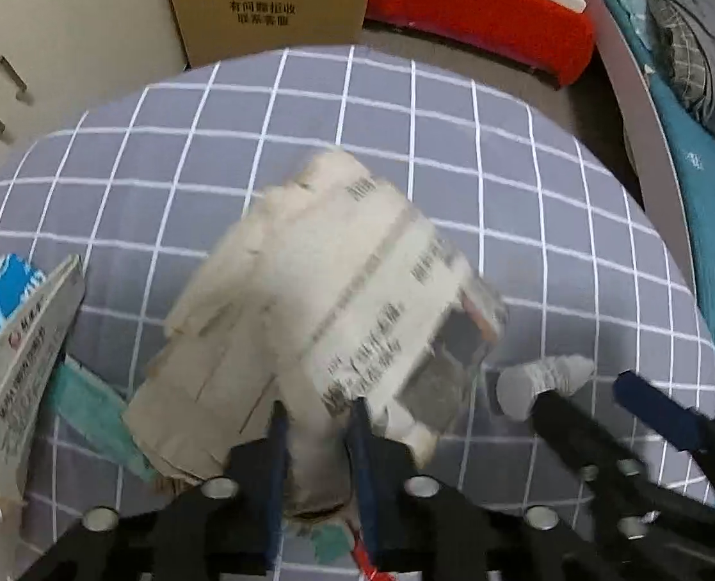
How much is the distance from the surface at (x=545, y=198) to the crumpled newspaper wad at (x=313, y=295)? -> That's roughly 15.0cm.
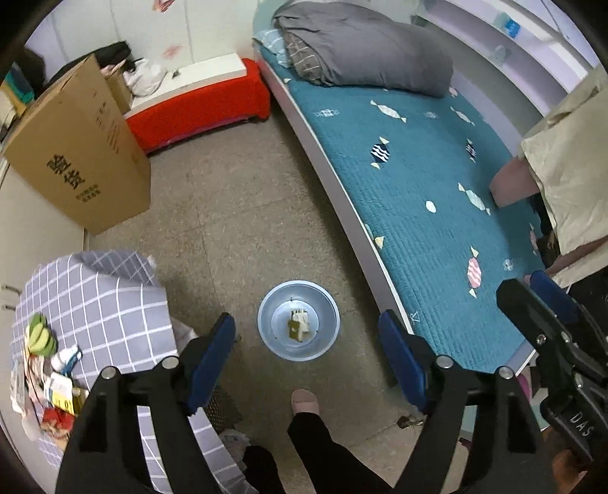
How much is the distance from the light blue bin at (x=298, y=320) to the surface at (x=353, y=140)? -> That's roughly 69.8cm.
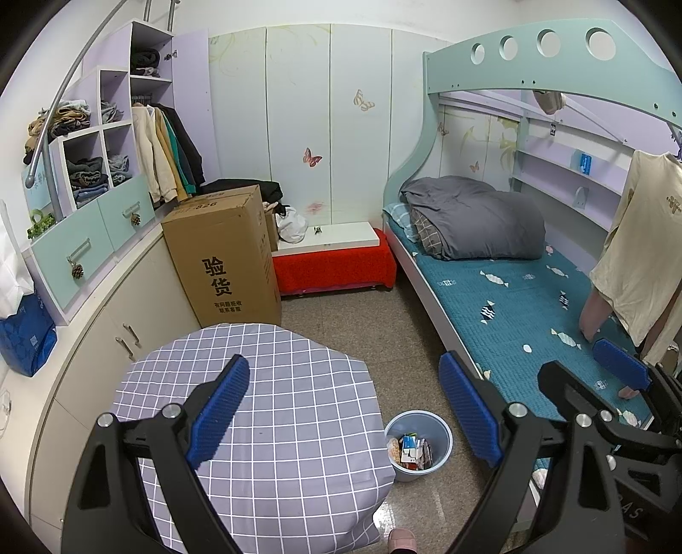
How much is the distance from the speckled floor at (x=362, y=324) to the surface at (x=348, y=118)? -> That's roughly 132.4cm.
